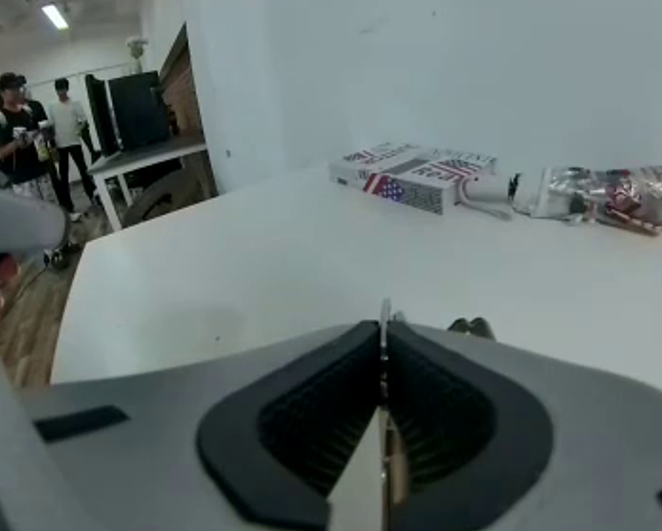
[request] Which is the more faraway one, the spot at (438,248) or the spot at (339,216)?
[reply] The spot at (339,216).
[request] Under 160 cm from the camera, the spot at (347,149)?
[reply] Yep.
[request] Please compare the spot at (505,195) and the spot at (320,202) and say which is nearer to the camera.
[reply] The spot at (505,195).
